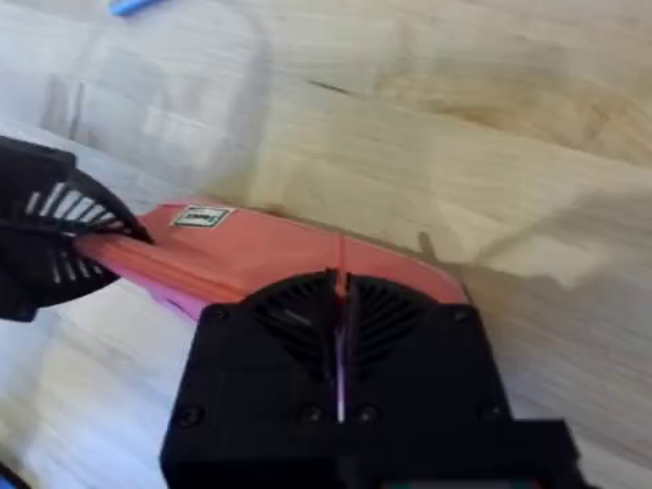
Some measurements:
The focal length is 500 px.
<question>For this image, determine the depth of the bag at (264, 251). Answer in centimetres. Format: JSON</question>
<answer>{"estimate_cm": 24.1}</answer>
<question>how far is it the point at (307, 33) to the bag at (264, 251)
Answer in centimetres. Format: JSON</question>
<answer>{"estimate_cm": 15.7}</answer>
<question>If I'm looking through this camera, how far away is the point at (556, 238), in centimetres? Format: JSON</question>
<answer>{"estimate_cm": 25.7}</answer>
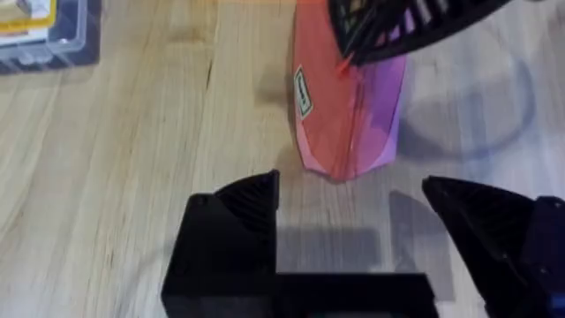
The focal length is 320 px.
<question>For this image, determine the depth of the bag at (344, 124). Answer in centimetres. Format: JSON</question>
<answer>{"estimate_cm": 20.4}</answer>
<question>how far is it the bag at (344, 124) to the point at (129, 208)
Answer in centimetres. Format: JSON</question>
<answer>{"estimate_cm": 18.7}</answer>
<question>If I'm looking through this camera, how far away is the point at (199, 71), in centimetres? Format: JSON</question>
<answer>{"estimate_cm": 30.2}</answer>
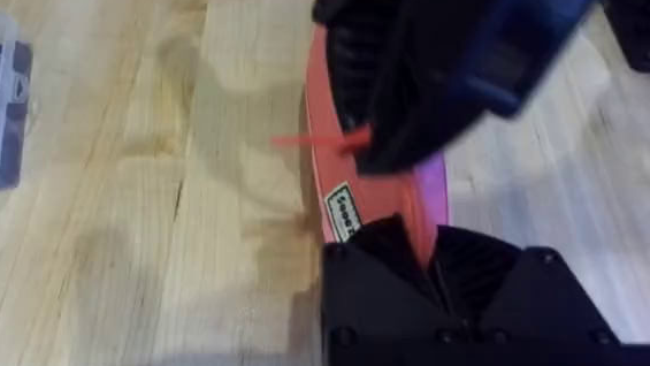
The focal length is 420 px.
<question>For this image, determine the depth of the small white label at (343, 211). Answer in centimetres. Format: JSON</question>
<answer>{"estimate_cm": 20.9}</answer>
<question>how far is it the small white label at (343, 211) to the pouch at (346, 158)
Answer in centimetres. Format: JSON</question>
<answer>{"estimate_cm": 2.6}</answer>
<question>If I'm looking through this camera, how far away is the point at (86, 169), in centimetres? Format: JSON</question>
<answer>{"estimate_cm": 28.9}</answer>
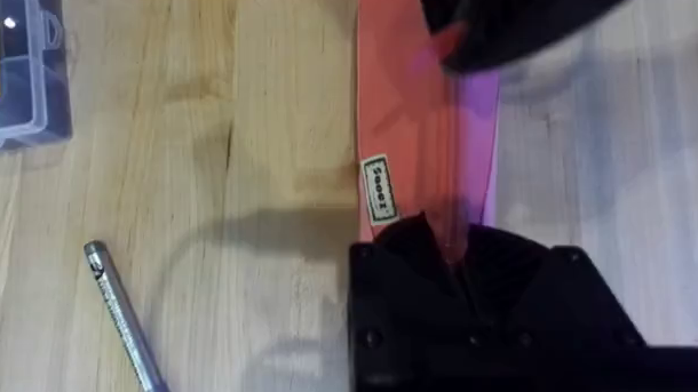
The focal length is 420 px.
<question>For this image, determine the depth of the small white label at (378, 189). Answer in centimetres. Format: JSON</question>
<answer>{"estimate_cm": 20.9}</answer>
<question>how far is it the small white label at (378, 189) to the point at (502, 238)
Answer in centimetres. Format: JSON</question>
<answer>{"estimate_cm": 6.4}</answer>
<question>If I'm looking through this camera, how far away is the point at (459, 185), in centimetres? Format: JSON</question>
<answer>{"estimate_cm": 18.0}</answer>
